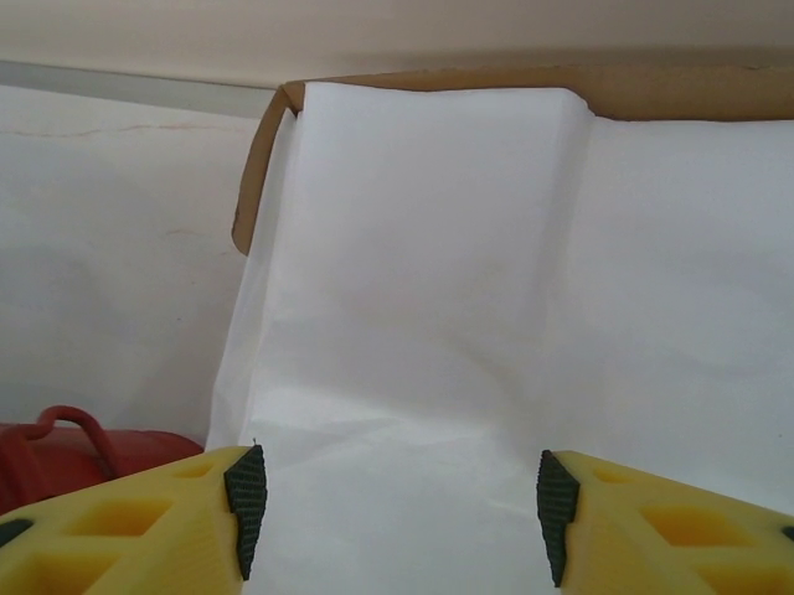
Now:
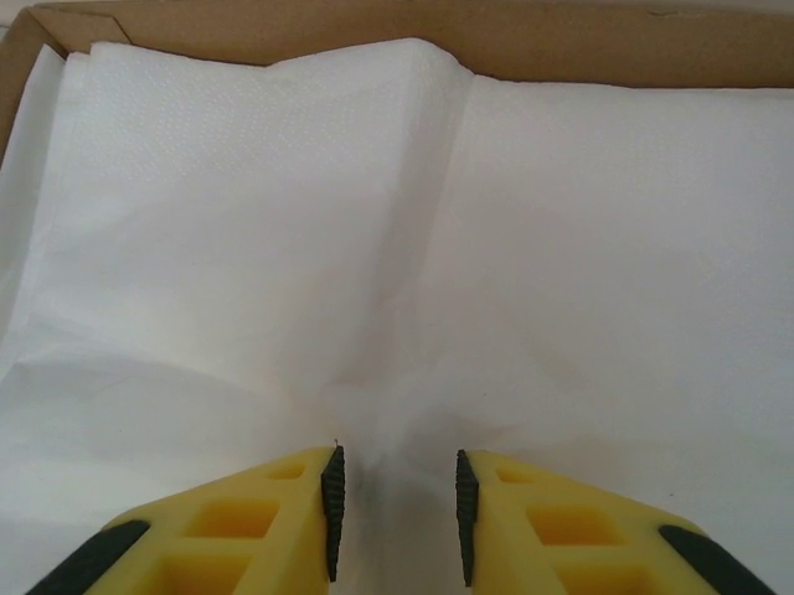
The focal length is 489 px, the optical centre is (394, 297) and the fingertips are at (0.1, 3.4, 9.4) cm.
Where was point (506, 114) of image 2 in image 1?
[623, 146]
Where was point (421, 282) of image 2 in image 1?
[563, 276]
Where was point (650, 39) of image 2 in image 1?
[743, 86]
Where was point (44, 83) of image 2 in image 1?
[284, 134]
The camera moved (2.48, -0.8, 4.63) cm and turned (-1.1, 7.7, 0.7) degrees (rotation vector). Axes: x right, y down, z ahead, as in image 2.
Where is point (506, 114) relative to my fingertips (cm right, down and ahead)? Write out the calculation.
Same point in image 1: (623, 146)
Lens distortion: small
Corrected for the turn = (623, 146) rotated by (1.1, -7.7, -0.7) degrees = (546, 141)
Parallax in x = 546 − 506 = 40 px
Pixels from centre = 546 − 394 = 152 px
Depth = (focal length × move right − pixels from centre × move ahead) ÷ parallax = (489 × 2.48 − 152 × 4.63) ÷ 40 = (1212.72 − 703.76) ÷ 40 = 508.96 ÷ 40 = 12.7 cm
Right of the camera = (x − centre x) × depth ÷ focal length = (506 − 394) × 12.7 ÷ 489 = 2.9 cm
Down from the camera = (y − centre y) × depth ÷ focal length = (114 − 297) × 12.7 ÷ 489 = -4.8 cm
Offset = (right, down, depth) − fingertips = (2.9, -4.8, 12.7) − (0.1, 3.4, 9.4) = (2.8, -8.2, 3.3) cm
Would the fingertips close on that exact spot? no
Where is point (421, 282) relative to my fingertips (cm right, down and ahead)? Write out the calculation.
Same point in image 1: (563, 276)
Lens distortion: small
Corrected for the turn = (563, 276) rotated by (1.1, -7.7, -0.7) degrees = (492, 266)
Parallax in x = 492 − 421 = 71 px
Pixels from centre = 492 − 394 = 98 px
Depth = (focal length × move right − pixels from centre × move ahead) ÷ parallax = (489 × 2.48 − 98 × 4.63) ÷ 71 = (1212.72 − 453.74) ÷ 71 = 758.98 ÷ 71 = 10.7 cm
Right of the camera = (x − centre x) × depth ÷ focal length = (421 − 394) × 10.7 ÷ 489 = 0.6 cm
Down from the camera = (y − centre y) × depth ÷ focal length = (282 − 297) × 10.7 ÷ 489 = -0.3 cm
Offset = (right, down, depth) − fingertips = (0.6, -0.3, 10.7) − (0.1, 3.4, 9.4) = (0.5, -3.7, 1.3) cm
Would the fingertips close on that exact spot? no
